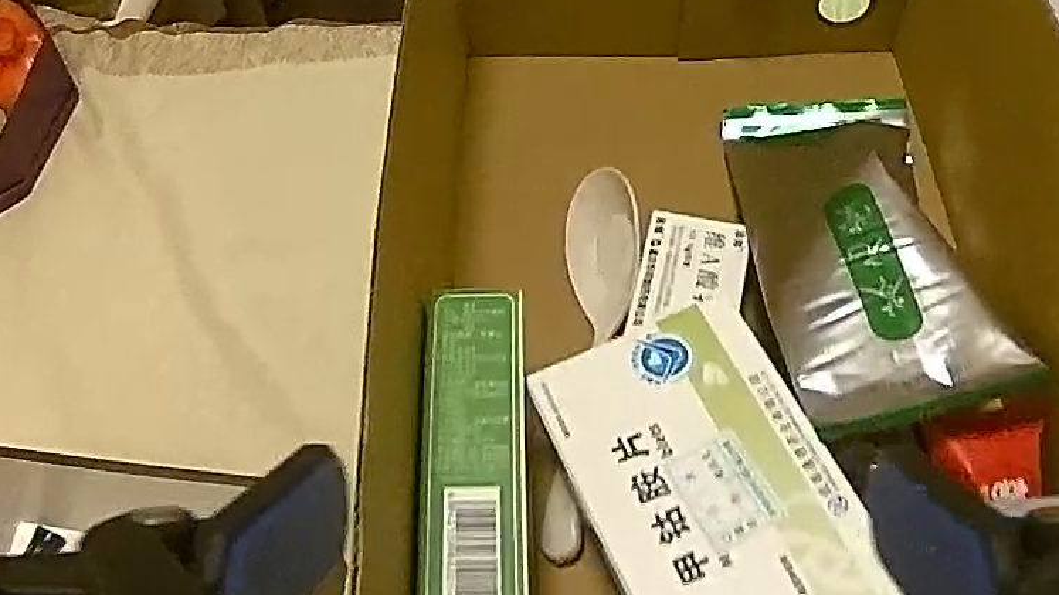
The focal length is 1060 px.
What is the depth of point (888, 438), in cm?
33.5
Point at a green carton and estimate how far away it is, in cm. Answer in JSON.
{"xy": [474, 455], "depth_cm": 30.7}
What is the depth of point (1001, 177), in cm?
37.9
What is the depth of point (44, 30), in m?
0.864
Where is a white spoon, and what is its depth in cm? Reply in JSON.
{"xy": [601, 250], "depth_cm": 41.5}
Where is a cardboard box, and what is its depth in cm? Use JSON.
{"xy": [1045, 101], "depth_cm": 33.7}
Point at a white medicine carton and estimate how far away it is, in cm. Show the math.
Pixel: (719, 497)
Edge pixels: (606, 553), (824, 444)
Span in pixels = √((824 - 606)² + (553 - 444)²) = 244 px
True span ≈ 7.2 cm
Depth = focal length · true span / span in pixels = 1060 · 7.2 / 244 = 31.3 cm
